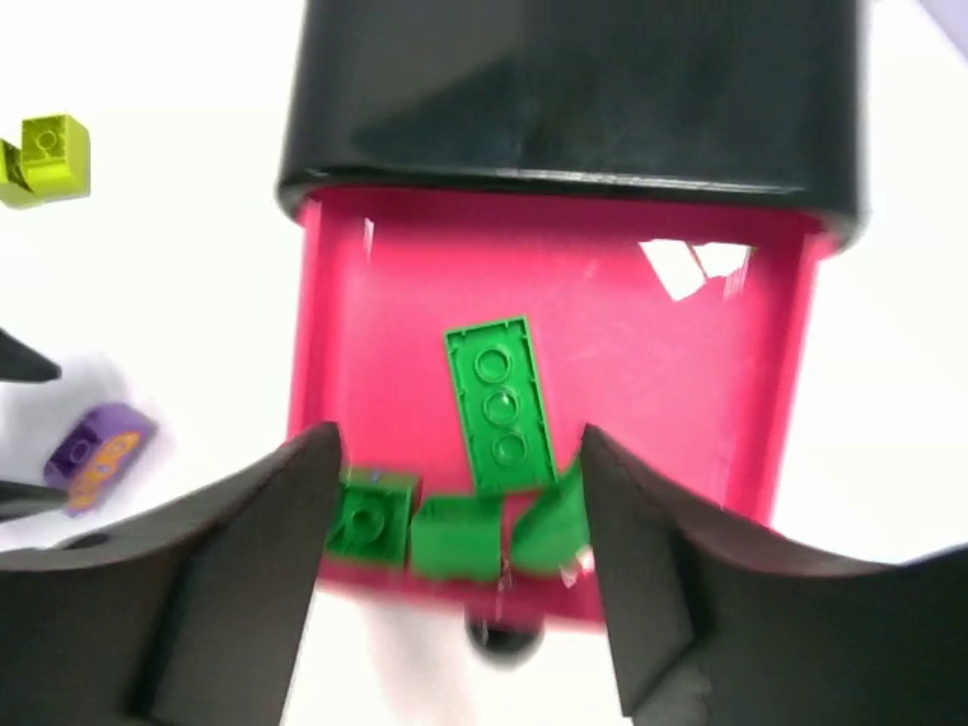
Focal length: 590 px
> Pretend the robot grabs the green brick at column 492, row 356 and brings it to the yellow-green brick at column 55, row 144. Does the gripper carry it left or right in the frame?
left
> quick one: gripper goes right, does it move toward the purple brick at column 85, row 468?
no
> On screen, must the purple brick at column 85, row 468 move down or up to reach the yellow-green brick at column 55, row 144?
up
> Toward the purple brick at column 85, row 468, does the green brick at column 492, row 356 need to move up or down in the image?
down
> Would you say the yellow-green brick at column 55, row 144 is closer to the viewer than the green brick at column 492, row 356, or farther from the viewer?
farther
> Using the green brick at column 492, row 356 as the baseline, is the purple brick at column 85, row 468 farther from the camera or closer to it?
farther
